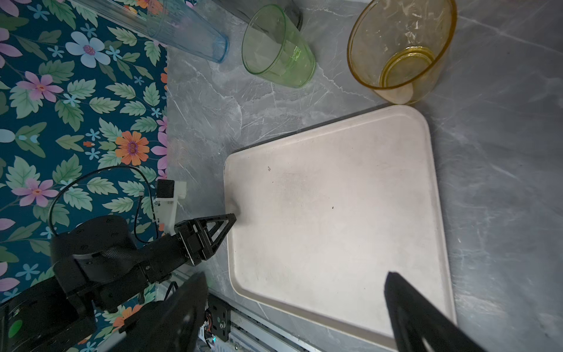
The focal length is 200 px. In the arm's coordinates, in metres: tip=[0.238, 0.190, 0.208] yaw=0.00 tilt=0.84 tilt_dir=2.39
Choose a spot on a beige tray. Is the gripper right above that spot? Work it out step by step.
Beige tray: at (331, 193)
Where the gripper would land: (390, 221)
Error right in the image ≈ -0.080 m
Error up in the image ≈ 0.029 m
Image right, in the arm's axes = (cos(yaw), sin(yaw)) = (cos(0.00), sin(0.00)) = (1.000, 0.000)
Image up, in the arm's axes = (-sin(yaw), cos(yaw)) = (0.000, 1.000)
Move = error right × image right + error up × image up = -0.080 × (1.000, 0.000) + 0.029 × (0.000, 1.000) = (-0.080, 0.029) m
Target = tip + move = (0.238, 0.190) + (-0.080, 0.029) = (0.158, 0.219) m
Length of the move = √((-0.080)² + 0.029²) = 0.085 m
Lined up (within 0.02 m)? 0.085 ≥ 0.02, so no
